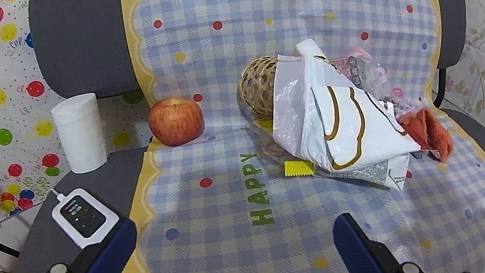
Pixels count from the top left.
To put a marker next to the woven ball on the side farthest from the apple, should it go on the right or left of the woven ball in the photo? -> right
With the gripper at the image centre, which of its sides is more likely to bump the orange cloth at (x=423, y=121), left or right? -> right
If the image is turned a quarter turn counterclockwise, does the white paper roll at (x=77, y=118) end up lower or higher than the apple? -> lower
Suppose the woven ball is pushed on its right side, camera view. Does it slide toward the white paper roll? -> yes
